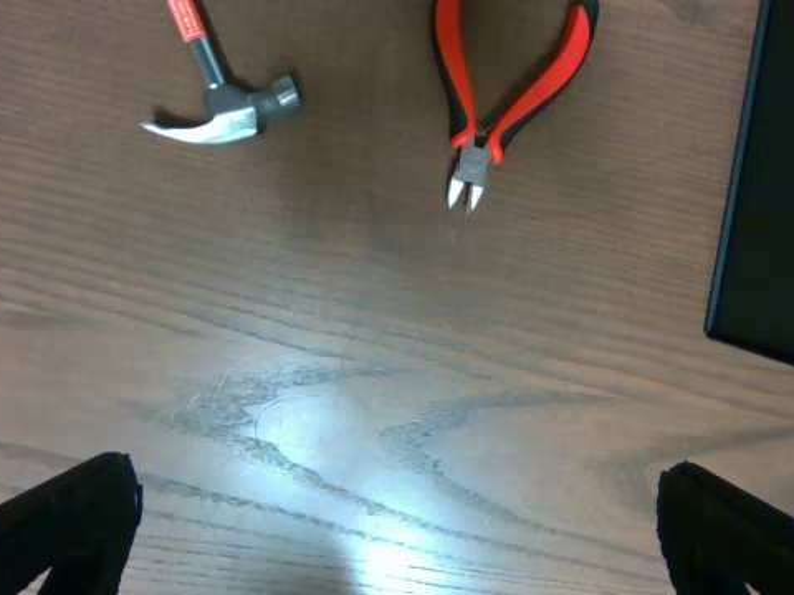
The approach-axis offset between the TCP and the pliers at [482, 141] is 17.3 cm.
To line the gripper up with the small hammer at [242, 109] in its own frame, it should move 6.7 cm to the left and 4.5 cm up.
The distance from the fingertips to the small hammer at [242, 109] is 18.3 cm.
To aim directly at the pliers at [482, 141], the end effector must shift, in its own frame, up.
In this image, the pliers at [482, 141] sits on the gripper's right.
